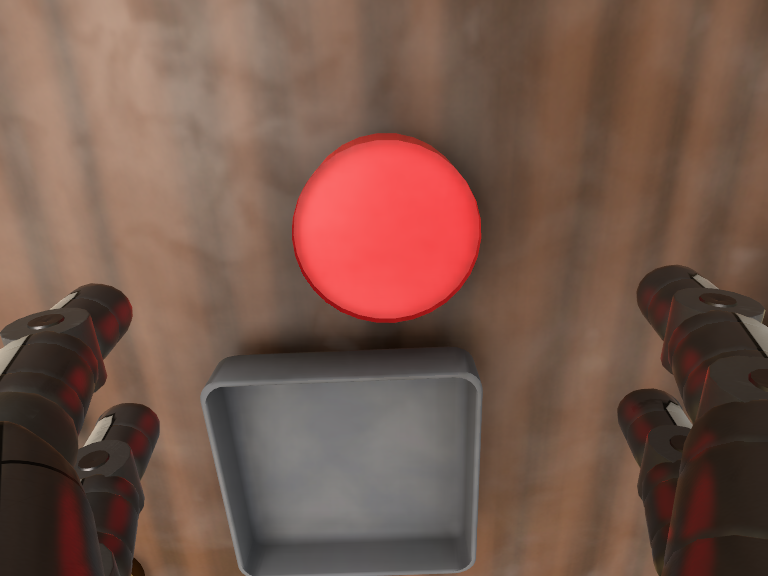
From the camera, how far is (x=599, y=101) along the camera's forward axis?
0.197 metres

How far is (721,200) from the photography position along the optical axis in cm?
21.3

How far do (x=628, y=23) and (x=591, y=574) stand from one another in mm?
306

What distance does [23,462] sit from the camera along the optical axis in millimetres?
61

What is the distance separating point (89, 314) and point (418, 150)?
0.122 m

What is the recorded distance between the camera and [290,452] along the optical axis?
0.807 ft

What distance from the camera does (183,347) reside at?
0.241 m

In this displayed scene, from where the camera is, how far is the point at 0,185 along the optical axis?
21.0 centimetres

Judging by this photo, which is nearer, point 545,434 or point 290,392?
point 290,392

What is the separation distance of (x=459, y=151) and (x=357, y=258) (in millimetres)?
63

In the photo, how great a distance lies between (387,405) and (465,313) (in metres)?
0.058

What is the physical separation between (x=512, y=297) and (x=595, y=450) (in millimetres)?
107

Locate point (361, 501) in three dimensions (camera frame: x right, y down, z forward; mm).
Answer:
(-12, 113, 259)

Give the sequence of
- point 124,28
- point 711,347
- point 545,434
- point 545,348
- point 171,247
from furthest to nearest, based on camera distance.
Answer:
point 545,434, point 545,348, point 171,247, point 124,28, point 711,347

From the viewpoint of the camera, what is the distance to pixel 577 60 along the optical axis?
19.1 cm

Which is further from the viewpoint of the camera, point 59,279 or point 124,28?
point 59,279

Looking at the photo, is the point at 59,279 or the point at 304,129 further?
the point at 59,279

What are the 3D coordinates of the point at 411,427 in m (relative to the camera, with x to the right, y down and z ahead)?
(0.014, 0.069, 0.240)

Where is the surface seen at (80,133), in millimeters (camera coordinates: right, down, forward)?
(-126, -64, 202)

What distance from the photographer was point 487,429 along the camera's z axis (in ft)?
0.855

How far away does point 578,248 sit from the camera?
0.221m

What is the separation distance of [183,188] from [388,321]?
0.346 ft

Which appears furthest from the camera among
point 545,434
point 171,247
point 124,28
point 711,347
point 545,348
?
point 545,434
